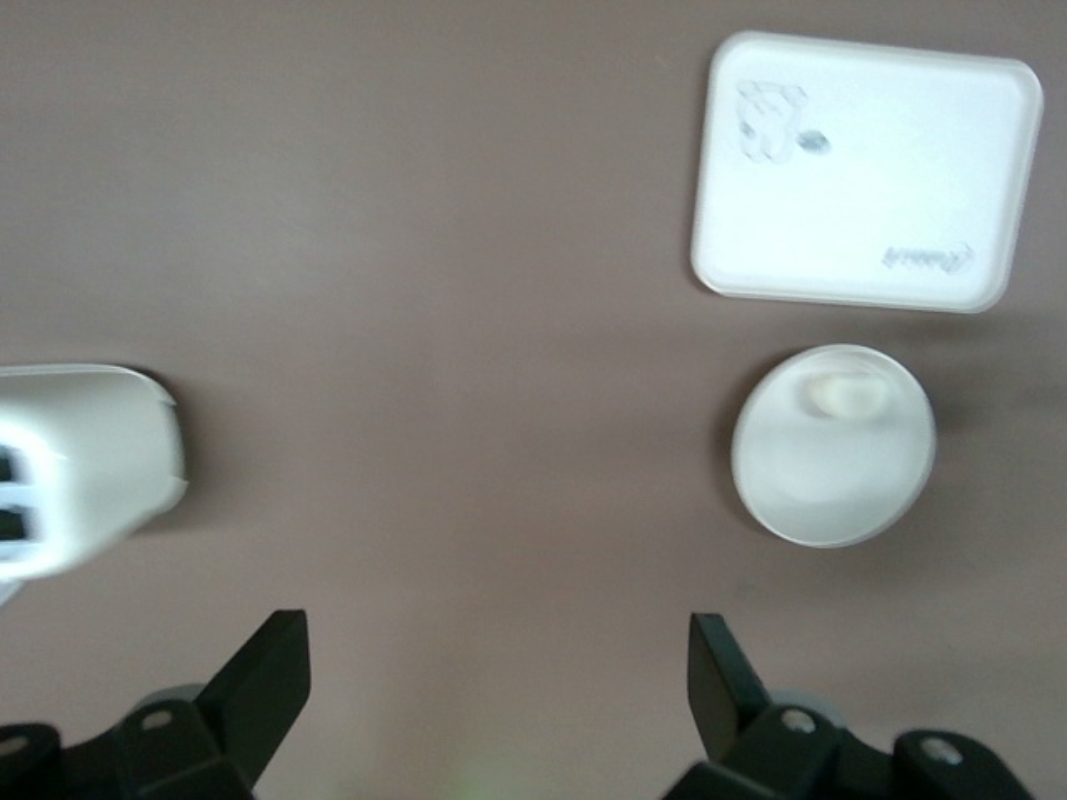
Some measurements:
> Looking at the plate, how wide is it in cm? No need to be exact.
Approximately 20 centimetres
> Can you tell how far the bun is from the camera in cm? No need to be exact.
Approximately 62 centimetres
